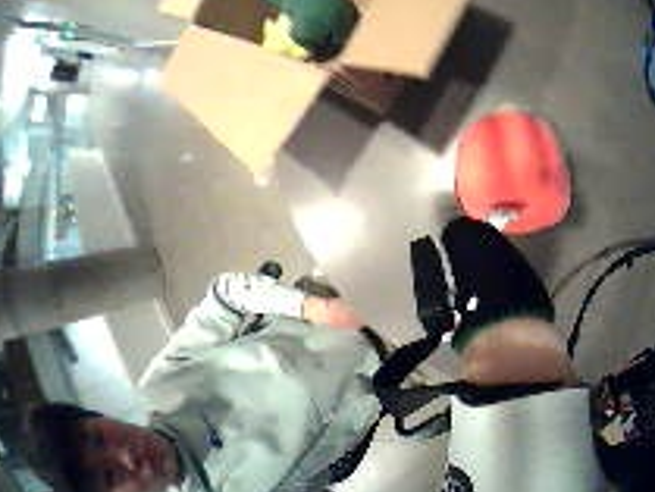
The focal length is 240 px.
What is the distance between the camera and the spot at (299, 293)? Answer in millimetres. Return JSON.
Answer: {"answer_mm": 546}
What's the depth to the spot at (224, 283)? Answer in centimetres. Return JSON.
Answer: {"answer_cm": 58.5}
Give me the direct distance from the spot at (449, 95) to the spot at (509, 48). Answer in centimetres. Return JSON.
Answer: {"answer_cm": 10.1}
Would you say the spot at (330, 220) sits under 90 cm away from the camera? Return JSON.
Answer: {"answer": true}
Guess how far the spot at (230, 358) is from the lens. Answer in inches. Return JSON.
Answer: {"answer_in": 18.8}
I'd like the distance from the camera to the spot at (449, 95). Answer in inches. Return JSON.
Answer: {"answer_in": 9.3}
